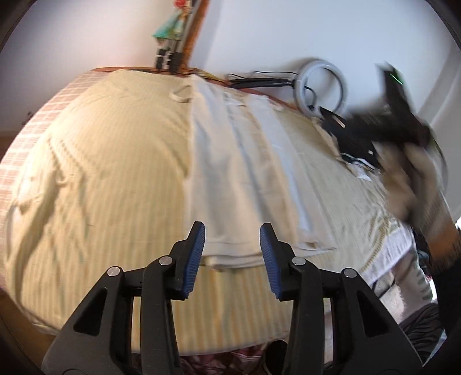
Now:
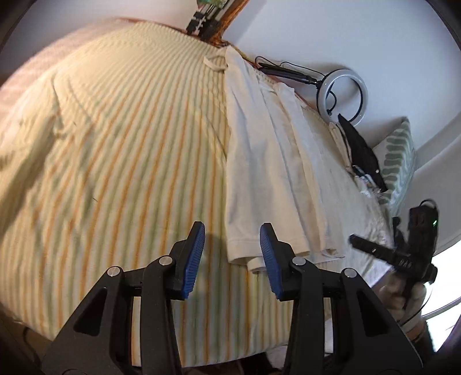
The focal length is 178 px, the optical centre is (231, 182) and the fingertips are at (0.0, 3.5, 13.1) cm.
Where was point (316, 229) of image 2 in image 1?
[289, 225]
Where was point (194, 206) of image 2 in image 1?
[161, 222]
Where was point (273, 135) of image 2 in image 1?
[236, 147]
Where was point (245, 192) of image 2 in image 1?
[203, 204]
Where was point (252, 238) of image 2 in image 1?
[211, 241]
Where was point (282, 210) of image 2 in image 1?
[244, 214]
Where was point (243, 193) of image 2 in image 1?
[201, 205]
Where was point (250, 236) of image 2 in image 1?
[210, 239]
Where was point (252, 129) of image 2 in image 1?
[215, 147]
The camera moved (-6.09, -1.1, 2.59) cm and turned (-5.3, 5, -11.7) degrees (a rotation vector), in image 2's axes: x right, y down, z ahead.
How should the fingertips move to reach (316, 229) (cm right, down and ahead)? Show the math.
In image 1: (289, 225)
Lens distortion: too large to triangulate
Estimated depth ≈ 21.1 cm
Right of the camera ≈ 11.3 cm
Down from the camera ≈ 6.2 cm
From the fingertips = (right, down, depth) − fingertips = (11.3, 6.2, 21.1) − (0.0, 3.5, 13.1) = (11.3, 2.7, 8.0) cm
If I closed now, would that point be between the fingertips? no
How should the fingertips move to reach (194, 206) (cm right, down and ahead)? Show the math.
In image 1: (161, 222)
Lens distortion: too large to triangulate
Estimated depth ≈ 13.7 cm
Right of the camera = (x − centre x) × depth / focal length = (194 − 231) × 13.7 / 178 = -2.8 cm
Down from the camera = (y − centre y) × depth / focal length = (206 − 182) × 13.7 / 178 = 1.8 cm
From the fingertips = (right, down, depth) − fingertips = (-2.8, 1.8, 13.7) − (0.0, 3.5, 13.1) = (-2.8, -1.7, 0.6) cm
If I closed now, would that point be between the fingertips? maybe
